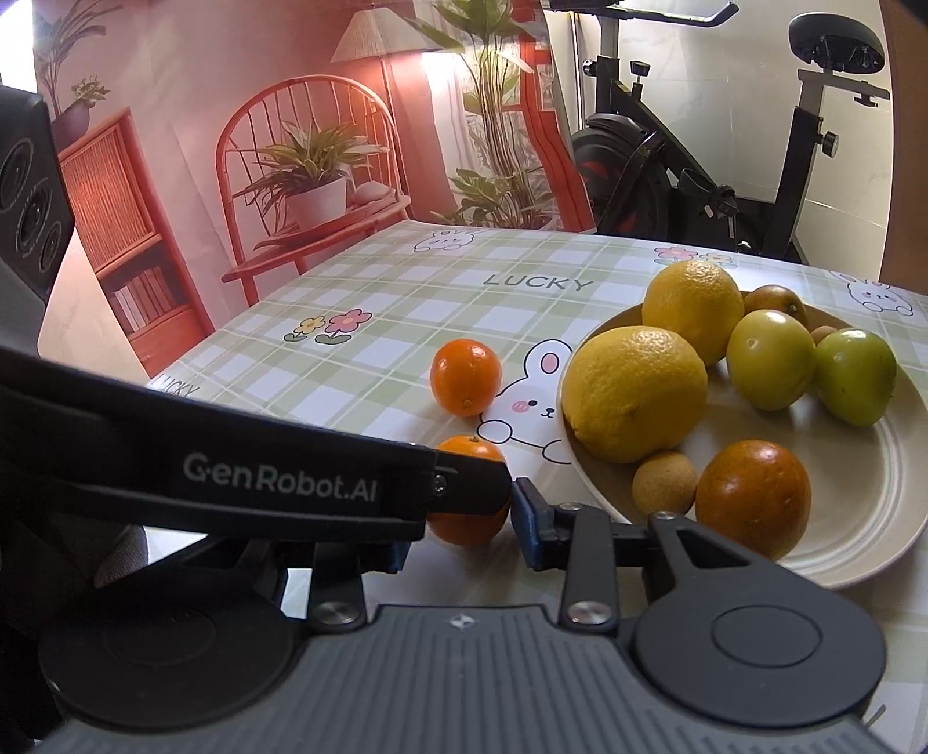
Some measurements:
**Towing the small orange near x=465, y=378 and the round yellow-green fruit near x=636, y=385 away from the lens together, is the small orange near x=465, y=378 the trailing one?**
no

**If I put my fingers on the left side of the round yellow-green fruit near x=636, y=385, from the camera's view, are they between the round yellow-green fruit near x=636, y=385 and the small orange near x=465, y=378?**
yes

**If the arm carries something sideways from the round yellow-green fruit near x=636, y=385 to the small orange near x=465, y=378, which direction does it move across the picture, right or left?**
left

**Rebuilding this photo as paper cutout layers, should the round yellow-green fruit near x=636, y=385 be placed behind the small orange near x=465, y=378?**
no

